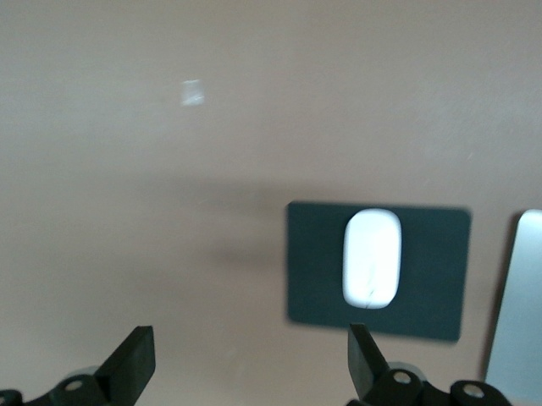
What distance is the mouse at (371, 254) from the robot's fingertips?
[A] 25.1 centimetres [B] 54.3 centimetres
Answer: [A]
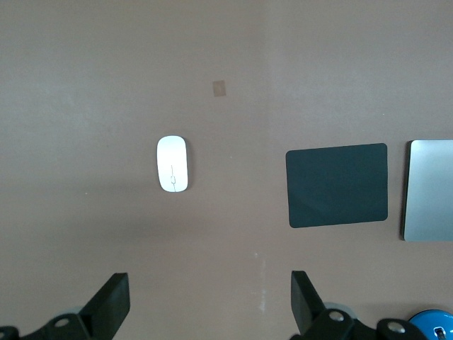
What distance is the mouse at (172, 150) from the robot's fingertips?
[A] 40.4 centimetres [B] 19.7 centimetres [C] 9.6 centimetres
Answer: [A]
